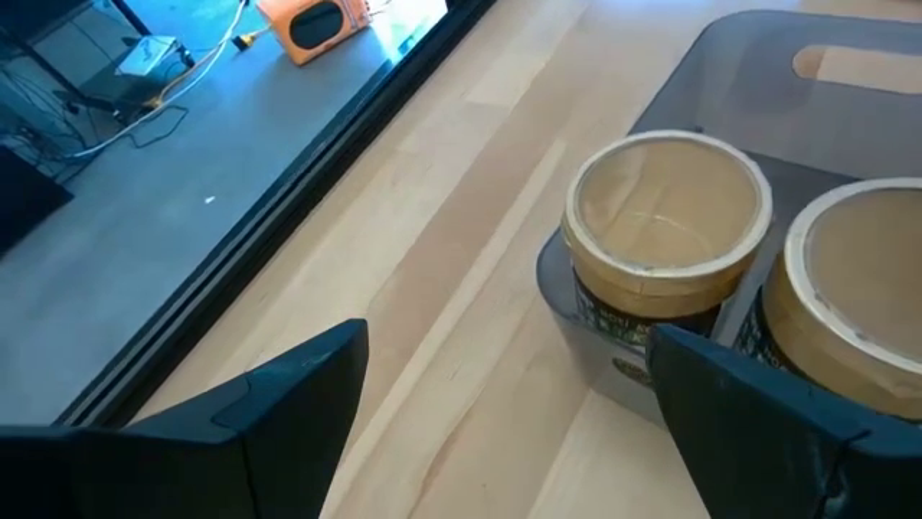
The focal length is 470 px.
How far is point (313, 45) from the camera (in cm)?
215.8
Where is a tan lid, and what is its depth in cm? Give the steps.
Pixel: (667, 216)
Endpoints: (614, 306), (707, 137)
Size in pixels = √((707 - 614)² + (306 - 137)²) = 193 px
Actual size ≈ 6.1 cm
Depth = focal length · actual size / size in pixels = 470 · 6.1 / 193 = 14.9 cm
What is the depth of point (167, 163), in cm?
188.3
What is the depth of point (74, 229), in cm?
178.8
